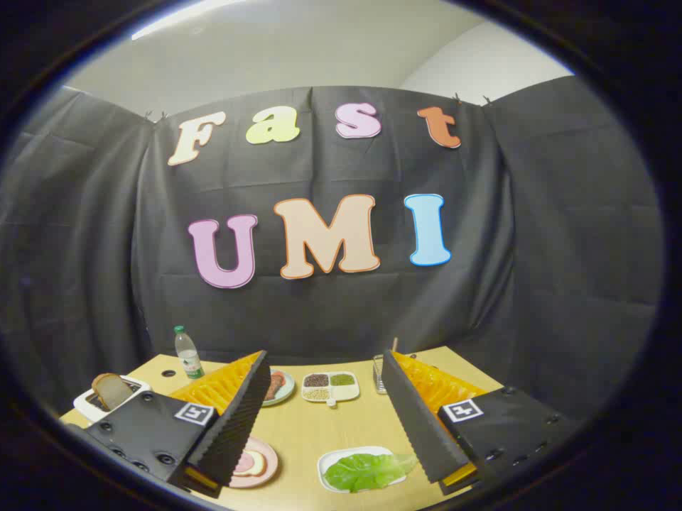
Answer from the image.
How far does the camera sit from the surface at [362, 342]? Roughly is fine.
85 centimetres
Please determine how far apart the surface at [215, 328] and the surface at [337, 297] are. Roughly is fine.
53 centimetres
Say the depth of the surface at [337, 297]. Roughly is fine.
86 centimetres
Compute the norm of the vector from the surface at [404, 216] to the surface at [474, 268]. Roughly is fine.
38 centimetres
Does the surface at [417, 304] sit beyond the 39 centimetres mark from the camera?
yes
